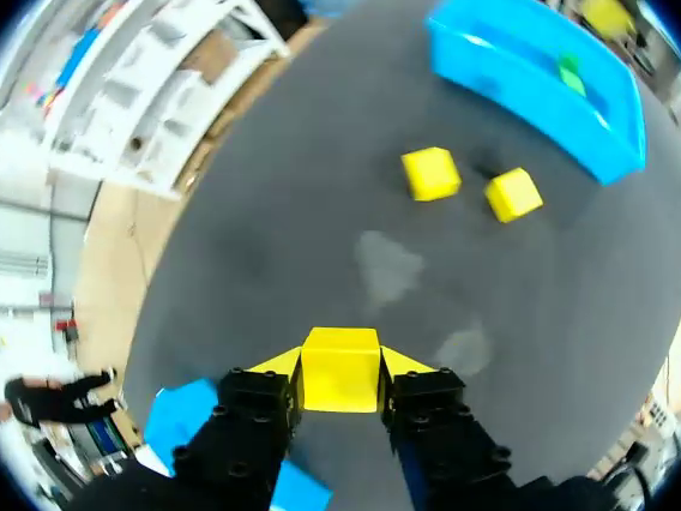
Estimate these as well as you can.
checking depth order, the spot at pixel <363, 295> or the spot at pixel <273, 47> nearer the camera? Use a full sentence. Answer: Weighing the spot at pixel <363, 295> against the spot at pixel <273, 47> for camera distance, the nearer is the spot at pixel <363, 295>.
Next: the spot at pixel <284, 389> or the spot at pixel <247, 46>, which is closer to the camera? Use a full sentence. Answer: Weighing the spot at pixel <284, 389> against the spot at pixel <247, 46> for camera distance, the nearer is the spot at pixel <284, 389>.
How far into the scene is the spot at pixel <391, 320>, counting from the camera? Use a full sentence. Answer: The z-distance from the camera to the spot at pixel <391, 320> is 20.5 centimeters.
Could you estimate how far the spot at pixel <168, 263> is from the camera? Use a full sentence. Answer: From the lens, the spot at pixel <168, 263> is about 28.6 centimeters away.
How far off is the spot at pixel <247, 46> from the spot at pixel <168, 263>? Use a full sentence. Answer: The spot at pixel <168, 263> and the spot at pixel <247, 46> sit about 150.7 centimeters from each other.
Please estimate how far the spot at pixel <391, 320> lies from the spot at pixel <284, 389>. Use a full sentence. Answer: The spot at pixel <284, 389> lies at a distance from the spot at pixel <391, 320> of about 14.8 centimeters.
From where this photo was taken, how far away is the spot at pixel <215, 227>? Use a full sentence. Answer: The spot at pixel <215, 227> has a depth from the camera of 26.4 centimeters.
how far is it the spot at pixel <215, 227> to the spot at pixel <273, 47>
Use a full sentence. Answer: The distance of the spot at pixel <215, 227> from the spot at pixel <273, 47> is about 140.5 centimeters.
